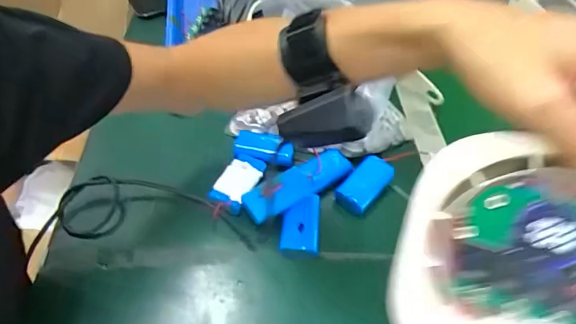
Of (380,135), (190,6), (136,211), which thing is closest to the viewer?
(136,211)

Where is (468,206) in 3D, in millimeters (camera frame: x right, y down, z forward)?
(103, 25, 233)

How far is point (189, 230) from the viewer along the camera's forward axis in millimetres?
407

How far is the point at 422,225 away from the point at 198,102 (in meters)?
0.21

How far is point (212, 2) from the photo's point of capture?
1.983ft

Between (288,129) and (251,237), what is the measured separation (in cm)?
15.3

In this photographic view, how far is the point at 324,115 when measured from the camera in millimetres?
272

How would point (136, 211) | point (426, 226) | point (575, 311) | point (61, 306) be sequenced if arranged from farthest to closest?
point (136, 211) → point (61, 306) → point (426, 226) → point (575, 311)

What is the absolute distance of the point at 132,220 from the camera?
15.98 inches

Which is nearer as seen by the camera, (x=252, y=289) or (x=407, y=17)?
(x=407, y=17)

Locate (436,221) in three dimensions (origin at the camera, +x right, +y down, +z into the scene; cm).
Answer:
(8.7, 3.5, 24.1)

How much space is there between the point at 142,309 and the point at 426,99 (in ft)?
1.40

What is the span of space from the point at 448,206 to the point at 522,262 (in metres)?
0.05

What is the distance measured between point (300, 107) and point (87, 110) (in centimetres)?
13.9

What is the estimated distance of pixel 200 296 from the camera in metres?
0.36

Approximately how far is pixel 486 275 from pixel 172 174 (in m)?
0.39

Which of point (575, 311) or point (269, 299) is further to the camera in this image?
point (269, 299)

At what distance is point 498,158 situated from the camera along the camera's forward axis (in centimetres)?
22.5

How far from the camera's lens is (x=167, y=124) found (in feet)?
1.64

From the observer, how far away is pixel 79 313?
34.4 centimetres

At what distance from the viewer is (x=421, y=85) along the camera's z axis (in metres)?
0.59

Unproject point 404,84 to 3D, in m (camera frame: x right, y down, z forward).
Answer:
(0.172, -0.115, 0.601)
